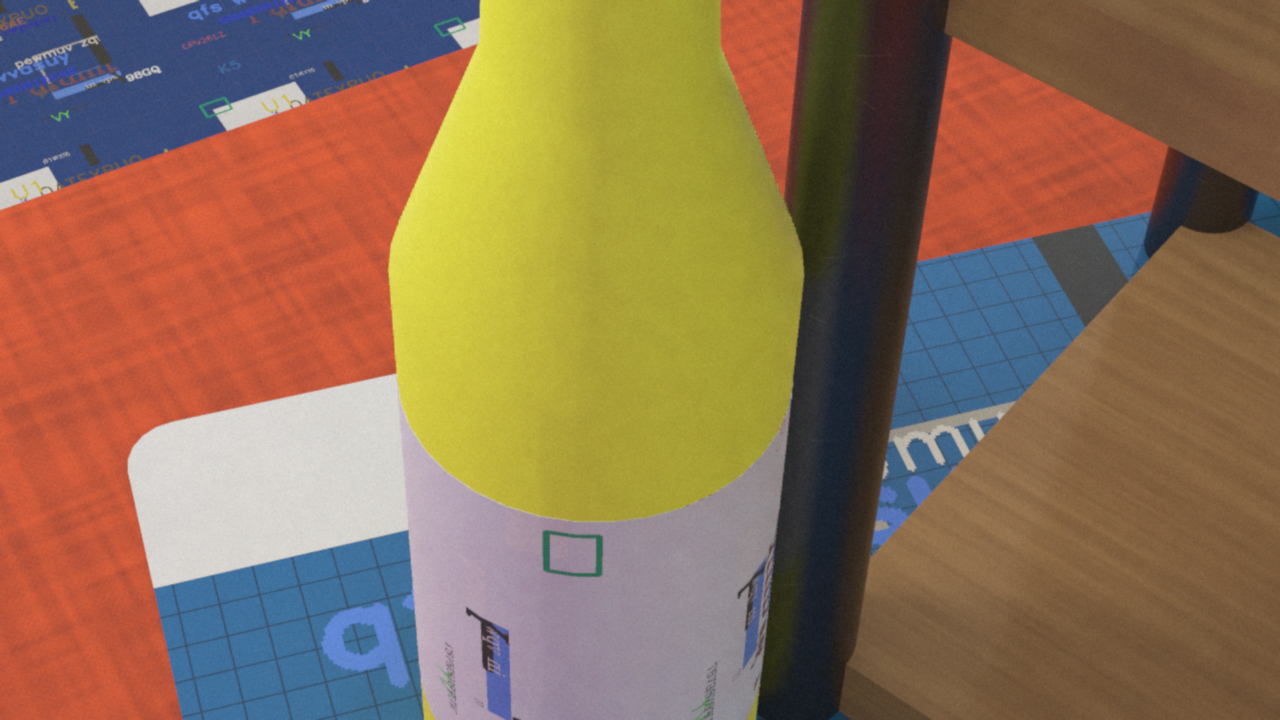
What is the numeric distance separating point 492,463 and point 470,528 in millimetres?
18

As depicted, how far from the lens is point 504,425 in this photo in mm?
324

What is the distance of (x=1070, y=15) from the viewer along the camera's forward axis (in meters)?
0.310

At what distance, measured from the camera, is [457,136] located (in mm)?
313

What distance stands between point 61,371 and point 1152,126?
0.276 metres

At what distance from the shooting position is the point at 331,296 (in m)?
0.523

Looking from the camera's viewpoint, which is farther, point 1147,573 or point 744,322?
point 1147,573

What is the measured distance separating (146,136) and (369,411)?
1.223 m

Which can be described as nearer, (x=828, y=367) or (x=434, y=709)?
(x=828, y=367)

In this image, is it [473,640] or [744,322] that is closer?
[744,322]

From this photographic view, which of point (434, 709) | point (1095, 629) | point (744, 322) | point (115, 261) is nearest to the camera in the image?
point (744, 322)

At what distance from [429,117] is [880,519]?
15.8 cm

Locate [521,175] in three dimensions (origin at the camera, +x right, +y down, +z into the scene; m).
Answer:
(-0.015, -0.024, 0.305)

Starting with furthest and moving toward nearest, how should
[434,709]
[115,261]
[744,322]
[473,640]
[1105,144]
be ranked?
[1105,144], [115,261], [434,709], [473,640], [744,322]

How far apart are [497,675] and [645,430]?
0.221ft

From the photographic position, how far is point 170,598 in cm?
46.6

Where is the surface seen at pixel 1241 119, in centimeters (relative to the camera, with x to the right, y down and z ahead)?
(7.7, -3.1, 30.2)

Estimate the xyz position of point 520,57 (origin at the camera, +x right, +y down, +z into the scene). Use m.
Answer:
(-0.015, -0.038, 0.295)

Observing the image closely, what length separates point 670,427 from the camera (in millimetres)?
323

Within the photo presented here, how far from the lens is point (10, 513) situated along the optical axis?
1.574 ft

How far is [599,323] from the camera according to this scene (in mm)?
312

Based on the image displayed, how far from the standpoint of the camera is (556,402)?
12.52 inches

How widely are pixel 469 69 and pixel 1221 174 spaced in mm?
245
